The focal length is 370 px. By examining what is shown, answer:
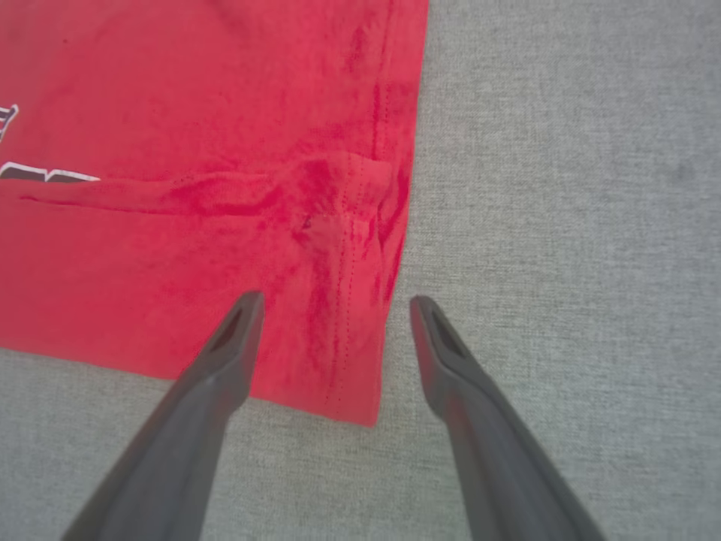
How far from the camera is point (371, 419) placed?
0.140 metres

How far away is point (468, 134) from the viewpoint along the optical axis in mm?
156

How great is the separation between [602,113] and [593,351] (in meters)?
0.092

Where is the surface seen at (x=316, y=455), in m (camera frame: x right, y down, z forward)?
(-0.017, 0.073, 0.145)

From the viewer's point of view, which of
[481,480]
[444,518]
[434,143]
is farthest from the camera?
[434,143]

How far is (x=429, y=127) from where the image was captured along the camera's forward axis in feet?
0.521

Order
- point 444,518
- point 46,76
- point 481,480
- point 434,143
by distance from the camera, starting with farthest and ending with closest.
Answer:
point 46,76, point 434,143, point 444,518, point 481,480

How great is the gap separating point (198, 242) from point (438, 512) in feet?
0.472

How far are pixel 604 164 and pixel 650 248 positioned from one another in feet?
0.115

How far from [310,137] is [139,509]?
0.146m

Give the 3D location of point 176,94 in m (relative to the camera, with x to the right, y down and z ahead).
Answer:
(-0.093, -0.090, 0.178)

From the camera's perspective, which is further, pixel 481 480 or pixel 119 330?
pixel 119 330

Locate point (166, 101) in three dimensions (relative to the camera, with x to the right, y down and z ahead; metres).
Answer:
(-0.098, -0.087, 0.178)

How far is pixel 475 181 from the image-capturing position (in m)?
0.152

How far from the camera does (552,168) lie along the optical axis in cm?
15.0

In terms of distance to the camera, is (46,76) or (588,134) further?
(46,76)

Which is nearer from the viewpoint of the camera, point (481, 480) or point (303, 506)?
point (481, 480)

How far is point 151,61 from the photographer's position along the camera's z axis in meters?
0.185

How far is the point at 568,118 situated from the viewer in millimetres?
153

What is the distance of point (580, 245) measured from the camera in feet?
0.472

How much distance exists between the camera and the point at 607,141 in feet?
0.491

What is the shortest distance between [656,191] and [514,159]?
0.051m

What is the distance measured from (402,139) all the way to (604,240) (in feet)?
0.277
